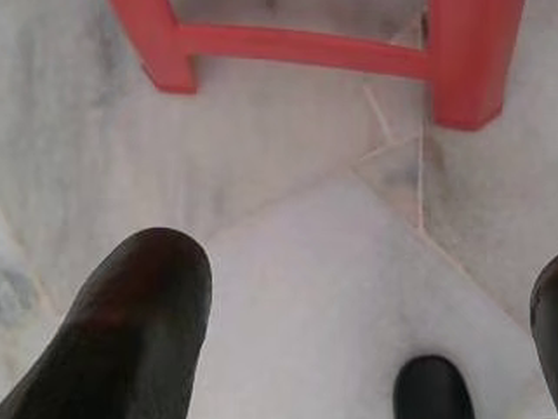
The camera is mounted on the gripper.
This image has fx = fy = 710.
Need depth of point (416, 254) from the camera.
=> 0.654 m.
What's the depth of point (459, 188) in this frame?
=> 0.658 m.
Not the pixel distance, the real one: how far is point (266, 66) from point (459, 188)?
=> 0.221 m.
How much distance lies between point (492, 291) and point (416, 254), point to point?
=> 0.078 m.
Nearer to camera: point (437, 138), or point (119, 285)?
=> Point (119, 285).
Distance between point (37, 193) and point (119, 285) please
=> 0.672 m.
